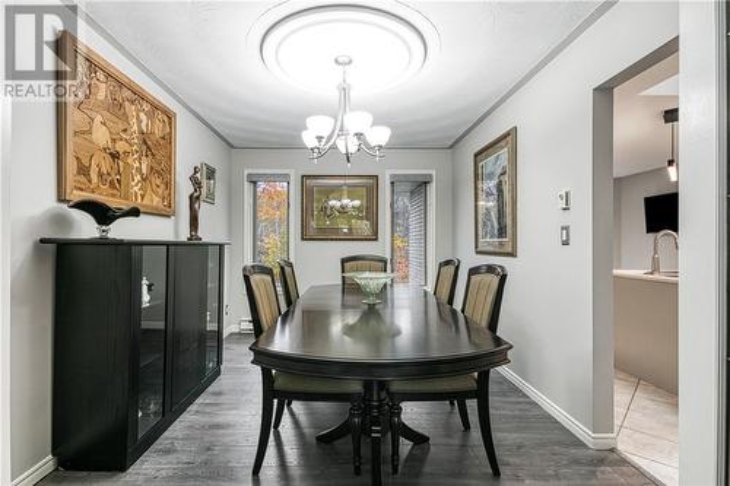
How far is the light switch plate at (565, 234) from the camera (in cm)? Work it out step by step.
Edges: (565, 224), (565, 246)
Physical span ≈ 13.4 cm
Span in pixels = 246 − 224 = 22 px
Focal length ≈ 400 px
Depth = focal length × physical span ÷ span in pixels = 400 × 13.4 ÷ 22 = 243.6 cm
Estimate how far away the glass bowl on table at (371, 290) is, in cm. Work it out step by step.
Edges: (343, 275), (394, 275)
Physical span ≈ 31.9 cm
Span in pixels = 394 − 343 = 51 px
Depth = focal length × physical span ÷ span in pixels = 400 × 31.9 ÷ 51 = 250.2 cm
